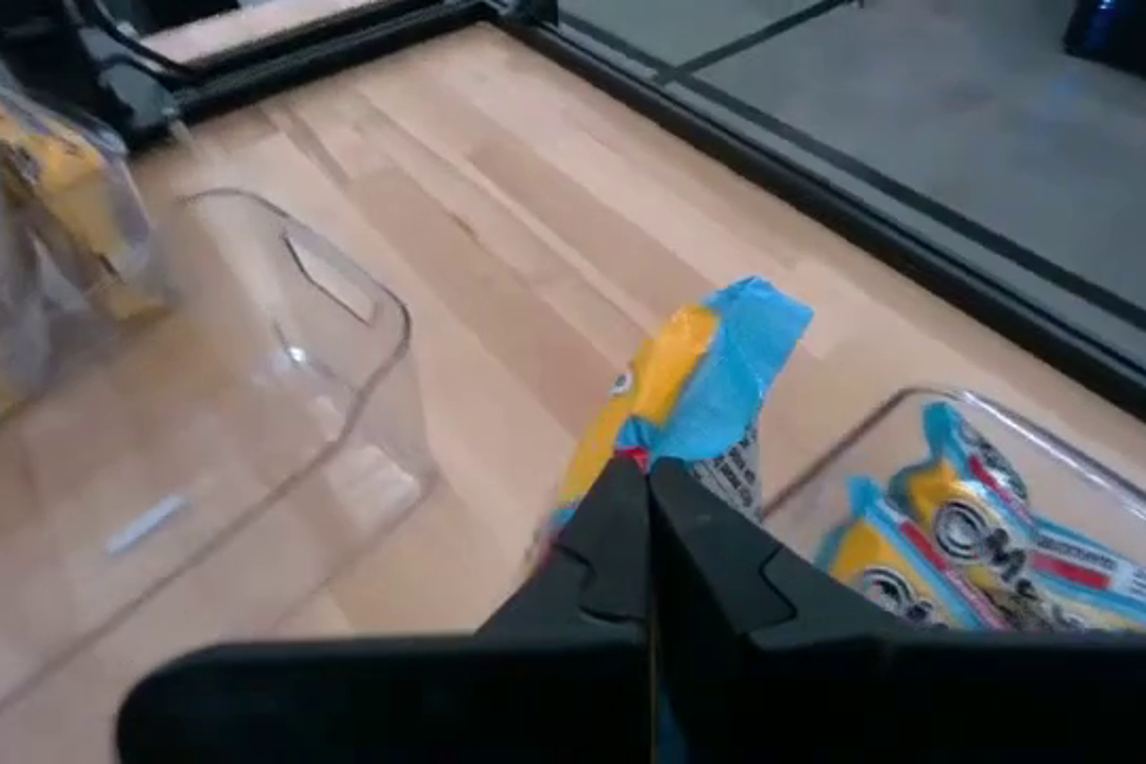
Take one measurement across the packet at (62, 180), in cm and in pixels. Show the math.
Real size ≈ 5.6 cm
Edges: (29, 203), (119, 142)
Apparent size = √((119 − 29)² + (203 − 142)²) = 109 px
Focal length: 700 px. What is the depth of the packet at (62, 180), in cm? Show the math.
Distance from the camera = focal length × real size / apparent size = 700 × 5.6 / 109 = 36.0 cm
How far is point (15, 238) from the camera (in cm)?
35.2
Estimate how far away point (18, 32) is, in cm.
48.3
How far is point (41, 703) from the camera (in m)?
0.29
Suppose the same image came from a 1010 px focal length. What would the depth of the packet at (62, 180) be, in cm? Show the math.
Distance from the camera = focal length × real size / apparent size = 1010 × 5.6 / 109 = 51.9 cm
